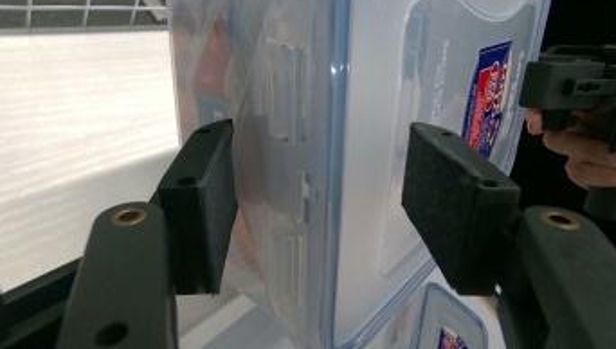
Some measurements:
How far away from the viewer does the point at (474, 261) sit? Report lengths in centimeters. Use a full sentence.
The estimated depth of the point at (474, 261) from the camera is 8.7 cm.

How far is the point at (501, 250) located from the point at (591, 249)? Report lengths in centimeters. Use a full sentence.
The vector from the point at (501, 250) to the point at (591, 249) has a length of 1.7 cm.

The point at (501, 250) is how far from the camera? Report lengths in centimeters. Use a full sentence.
The camera is separated from the point at (501, 250) by 8.4 cm.

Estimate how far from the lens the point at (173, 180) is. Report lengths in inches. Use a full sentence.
From the lens, the point at (173, 180) is about 3.2 in away.

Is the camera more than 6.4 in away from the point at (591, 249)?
No.

